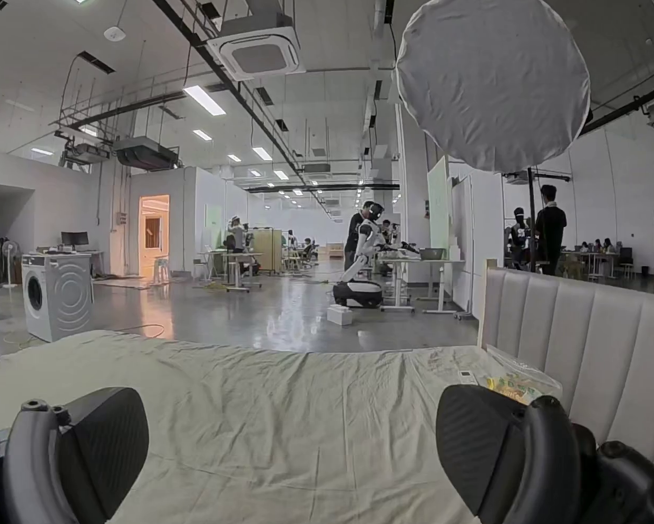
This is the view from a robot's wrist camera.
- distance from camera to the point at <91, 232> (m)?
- The camera is 6.266 metres from the point at <91, 232>.
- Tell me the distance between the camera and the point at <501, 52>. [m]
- It's 0.827 metres away.
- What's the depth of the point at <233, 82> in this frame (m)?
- I'd estimate 4.501 metres.
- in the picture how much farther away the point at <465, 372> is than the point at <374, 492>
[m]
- About 0.510 metres.
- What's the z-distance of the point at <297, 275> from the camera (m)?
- 7.405 metres, roughly.
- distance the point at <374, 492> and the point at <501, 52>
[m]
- Estimated: 1.386 metres.
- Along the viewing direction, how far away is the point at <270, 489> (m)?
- I'd estimate 0.452 metres.
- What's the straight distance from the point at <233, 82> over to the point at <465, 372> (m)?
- Close to 5.453 metres.
